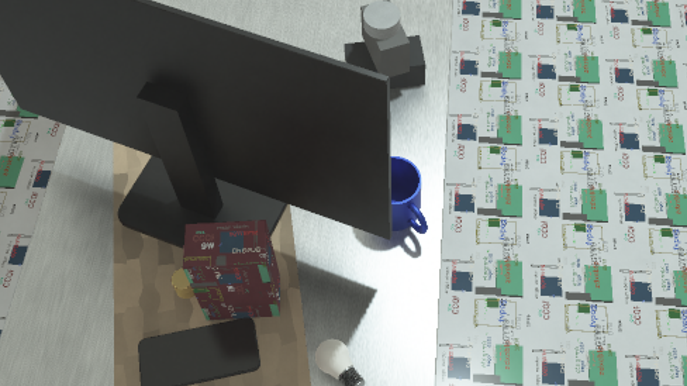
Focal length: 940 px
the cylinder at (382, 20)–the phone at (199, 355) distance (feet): 1.7
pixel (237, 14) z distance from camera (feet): 5.1
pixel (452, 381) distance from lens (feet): 6.1
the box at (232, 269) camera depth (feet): 3.8
